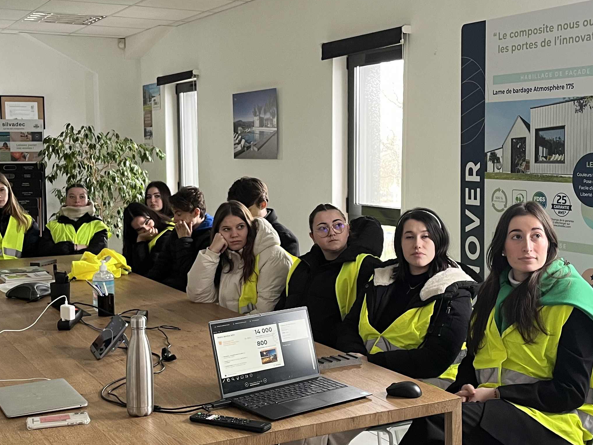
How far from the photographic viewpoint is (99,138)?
895cm

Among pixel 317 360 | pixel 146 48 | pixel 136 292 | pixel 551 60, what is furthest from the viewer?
pixel 146 48

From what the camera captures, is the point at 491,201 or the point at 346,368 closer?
the point at 346,368

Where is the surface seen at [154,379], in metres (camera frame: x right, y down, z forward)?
(-0.45, 0.50, 2.66)

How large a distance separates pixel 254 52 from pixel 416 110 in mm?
2437

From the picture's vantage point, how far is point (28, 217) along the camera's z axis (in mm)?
6296

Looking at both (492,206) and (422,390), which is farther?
(492,206)

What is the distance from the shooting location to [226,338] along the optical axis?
2427mm

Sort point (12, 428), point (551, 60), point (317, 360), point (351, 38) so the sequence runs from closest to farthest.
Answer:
point (12, 428) → point (317, 360) → point (551, 60) → point (351, 38)

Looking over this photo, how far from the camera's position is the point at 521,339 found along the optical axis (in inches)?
110

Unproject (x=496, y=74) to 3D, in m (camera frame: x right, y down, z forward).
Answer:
(0.90, -0.66, 3.78)

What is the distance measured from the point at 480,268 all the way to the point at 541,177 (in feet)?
1.94

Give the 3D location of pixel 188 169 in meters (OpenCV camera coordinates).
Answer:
(-1.22, -0.60, 9.42)

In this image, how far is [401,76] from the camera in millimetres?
5783

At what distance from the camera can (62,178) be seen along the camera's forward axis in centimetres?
960

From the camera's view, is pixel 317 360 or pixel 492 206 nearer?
pixel 317 360

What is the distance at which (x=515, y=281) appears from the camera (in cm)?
290

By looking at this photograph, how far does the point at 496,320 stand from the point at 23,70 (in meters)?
7.94

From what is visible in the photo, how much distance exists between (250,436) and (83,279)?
2929mm

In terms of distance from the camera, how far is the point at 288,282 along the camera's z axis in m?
3.91

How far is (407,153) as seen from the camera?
5438mm

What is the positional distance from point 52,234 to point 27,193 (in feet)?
10.4

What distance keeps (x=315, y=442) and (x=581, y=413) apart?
92cm
